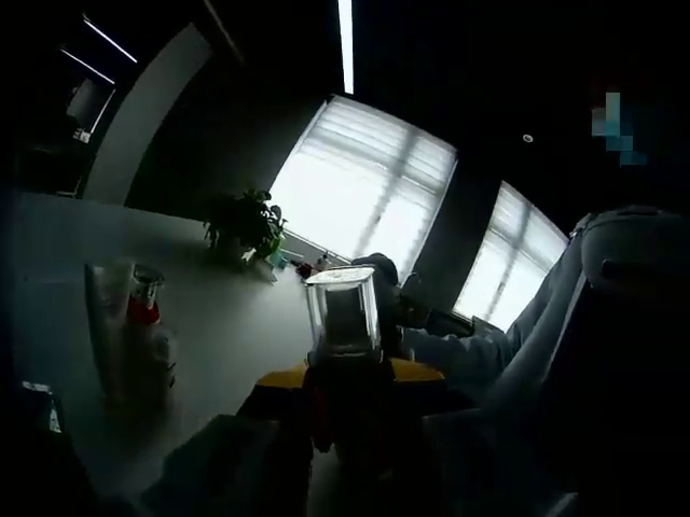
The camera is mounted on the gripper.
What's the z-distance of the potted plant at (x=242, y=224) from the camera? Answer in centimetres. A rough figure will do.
82 centimetres
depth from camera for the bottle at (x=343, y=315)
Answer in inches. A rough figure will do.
4 inches
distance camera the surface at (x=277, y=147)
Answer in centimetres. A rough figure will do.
230 centimetres
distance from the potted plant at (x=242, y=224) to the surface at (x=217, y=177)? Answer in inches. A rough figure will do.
80 inches
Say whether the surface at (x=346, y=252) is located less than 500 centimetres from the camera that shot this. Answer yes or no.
yes
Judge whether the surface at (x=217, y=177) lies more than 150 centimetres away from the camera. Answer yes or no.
yes
